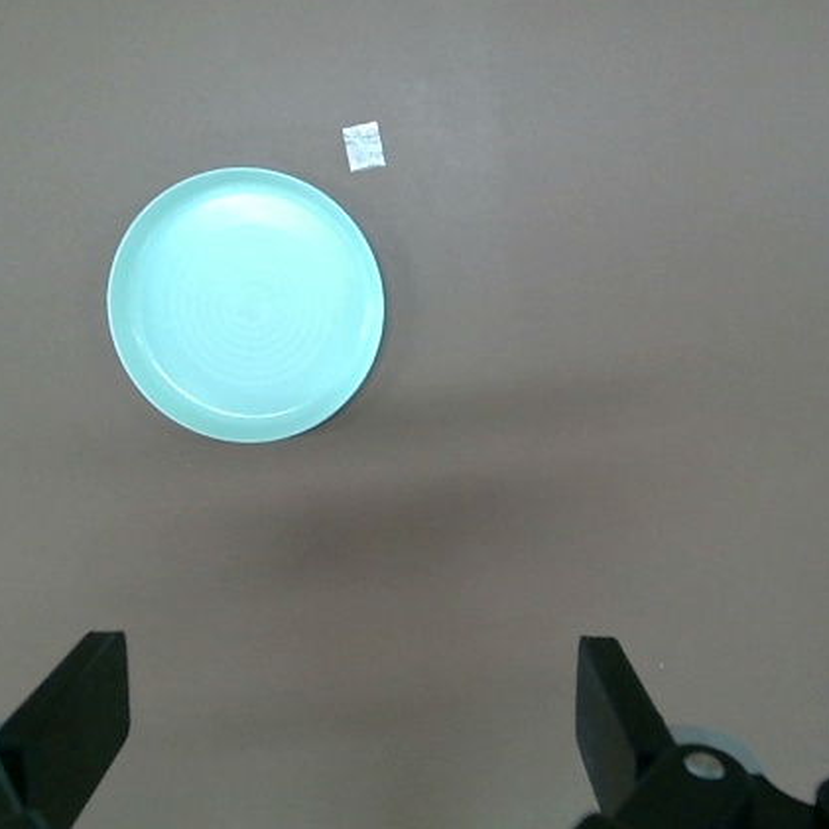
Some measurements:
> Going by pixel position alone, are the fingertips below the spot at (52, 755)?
No.
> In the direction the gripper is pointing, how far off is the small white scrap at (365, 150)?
Around 36.7 cm.
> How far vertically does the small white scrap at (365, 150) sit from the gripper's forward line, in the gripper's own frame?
Up: 17.5 cm.
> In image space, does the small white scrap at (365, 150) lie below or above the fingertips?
Above.
